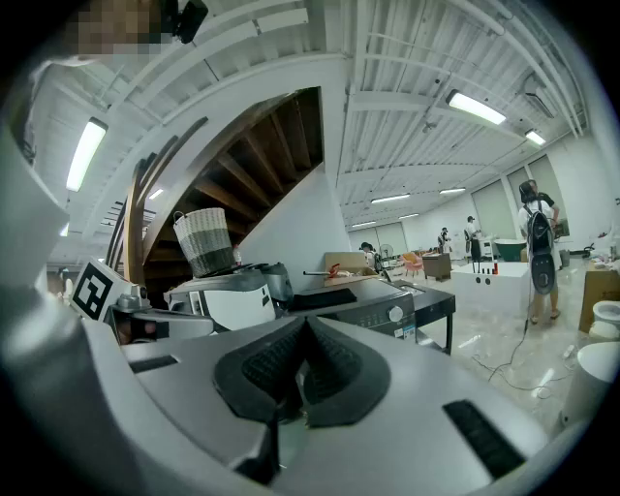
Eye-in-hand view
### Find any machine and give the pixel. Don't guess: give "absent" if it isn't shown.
[375, 310]

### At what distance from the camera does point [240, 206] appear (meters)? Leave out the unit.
1.63

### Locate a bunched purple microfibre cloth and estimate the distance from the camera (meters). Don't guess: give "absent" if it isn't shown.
absent

